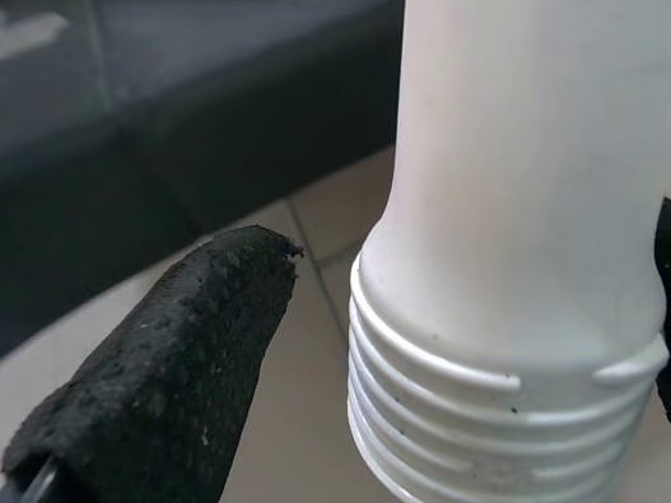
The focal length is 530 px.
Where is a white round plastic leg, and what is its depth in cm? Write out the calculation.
Position in the image: (507, 302)
Edges: (396, 166), (658, 210)
Apparent size = √((658 - 396)² + (210 - 166)²) = 266 px
Physical size ≈ 3.3 cm
Depth = focal length × physical size / apparent size = 530 × 3.3 / 266 = 6.6 cm
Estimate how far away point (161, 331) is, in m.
0.06
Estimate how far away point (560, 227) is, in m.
0.06
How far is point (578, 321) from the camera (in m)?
0.06
